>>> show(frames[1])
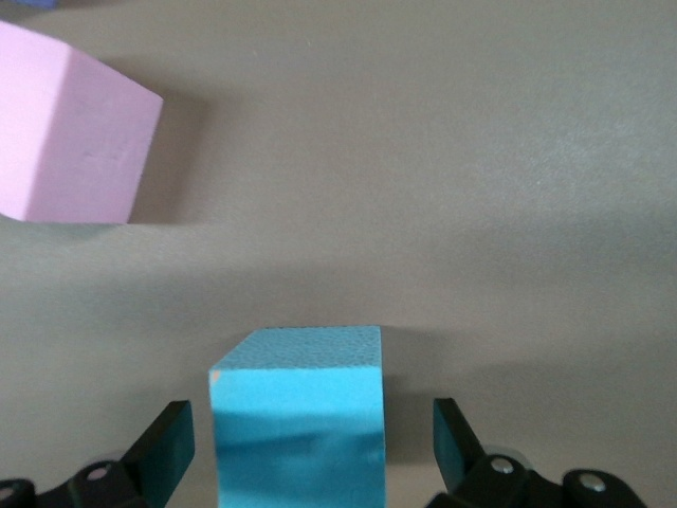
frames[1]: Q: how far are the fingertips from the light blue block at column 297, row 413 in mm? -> about 40 millimetres
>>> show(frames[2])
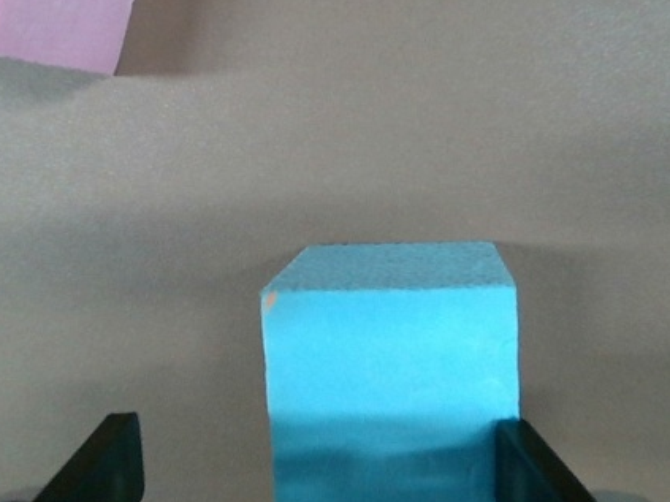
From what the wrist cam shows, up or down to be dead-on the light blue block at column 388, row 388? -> up
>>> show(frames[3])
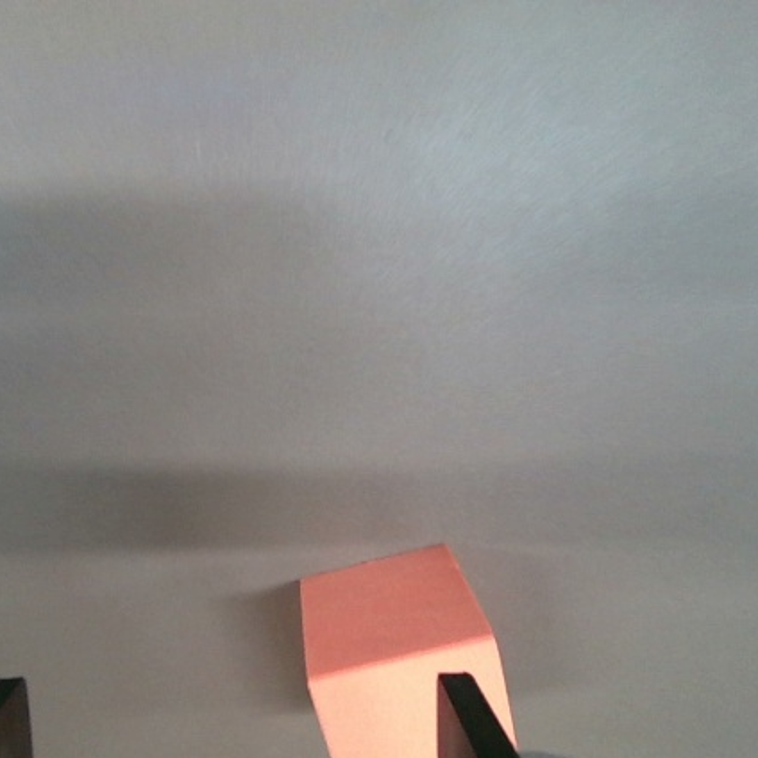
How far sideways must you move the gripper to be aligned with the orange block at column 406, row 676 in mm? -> 50 millimetres right
